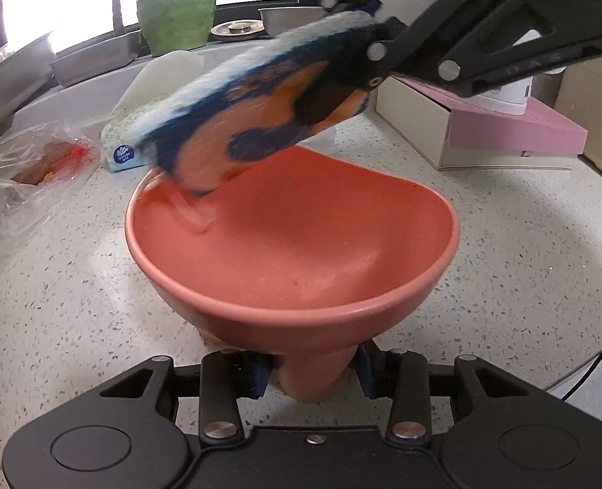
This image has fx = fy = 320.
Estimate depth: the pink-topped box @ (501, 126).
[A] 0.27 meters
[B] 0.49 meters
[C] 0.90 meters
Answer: A
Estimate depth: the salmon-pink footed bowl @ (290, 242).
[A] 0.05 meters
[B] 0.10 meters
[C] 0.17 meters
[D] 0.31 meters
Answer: C
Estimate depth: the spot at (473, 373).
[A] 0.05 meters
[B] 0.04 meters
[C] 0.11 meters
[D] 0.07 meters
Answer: D
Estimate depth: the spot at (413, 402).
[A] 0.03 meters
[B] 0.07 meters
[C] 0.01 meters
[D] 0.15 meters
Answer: B
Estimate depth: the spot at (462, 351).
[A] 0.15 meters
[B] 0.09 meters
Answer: A
